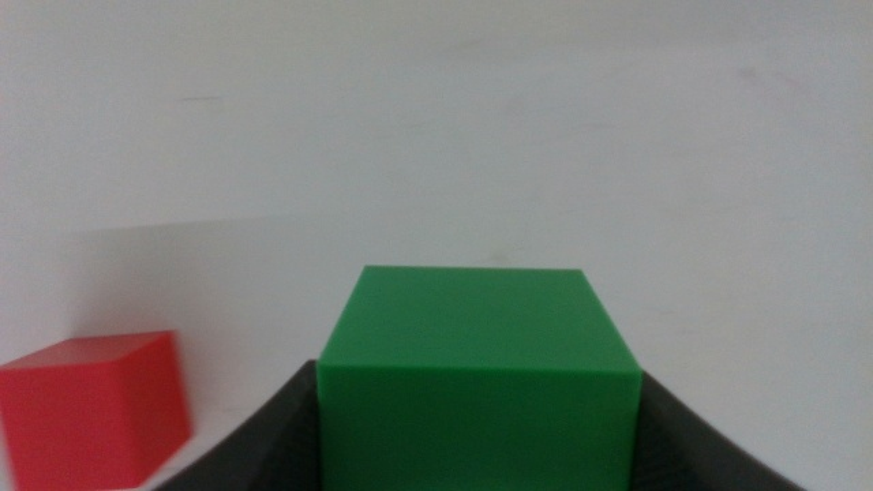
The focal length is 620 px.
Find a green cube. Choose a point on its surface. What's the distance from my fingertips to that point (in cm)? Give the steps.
Where the fingertips would meet: pixel (471, 408), depth ≈ 11.9 cm
Green cube: pixel (480, 374), depth ≈ 10.5 cm
Forward = object depth - fingertip depth = 10.5 - 11.9 = -1.4 cm
Right of the fingertips ≈ 0.1 cm
Down from the fingertips ≈ -0.9 cm
Total distance = √(forward² + right² + down²) = √((-1.4)² + 0.1² + (-0.9)²) = 1.7 cm
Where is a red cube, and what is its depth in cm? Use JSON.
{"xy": [92, 393], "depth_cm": 20.8}
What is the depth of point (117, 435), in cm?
21.0
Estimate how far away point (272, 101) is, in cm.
26.3
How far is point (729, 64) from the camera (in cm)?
25.9
